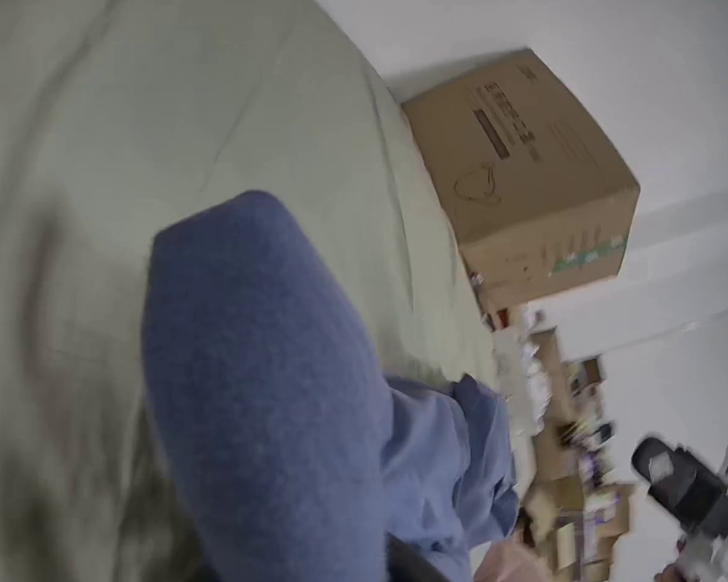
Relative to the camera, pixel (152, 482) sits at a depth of 8.4cm.
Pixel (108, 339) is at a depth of 9.0cm.
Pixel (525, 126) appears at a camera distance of 84.6cm.
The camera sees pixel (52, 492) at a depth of 5.7cm.
